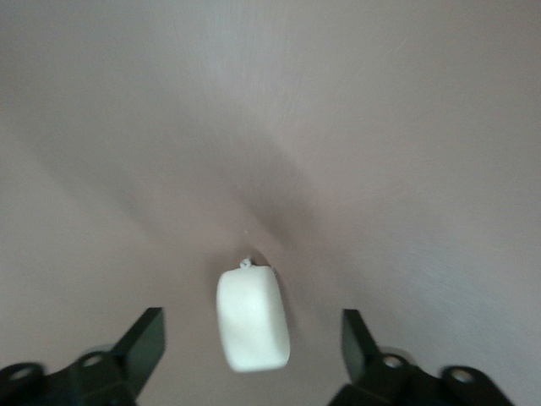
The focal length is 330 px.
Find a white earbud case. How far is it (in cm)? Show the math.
Pixel: (252, 320)
Opposite edges: (242, 262), (260, 371)
Apparent size = √((260 - 242)² + (371 - 262)²) = 110 px
Actual size ≈ 6.9 cm
Distance = focal length · actual size / apparent size = 330 · 6.9 / 110 = 20.7 cm
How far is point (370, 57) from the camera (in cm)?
20.1
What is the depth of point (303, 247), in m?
0.22
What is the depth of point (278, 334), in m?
0.20
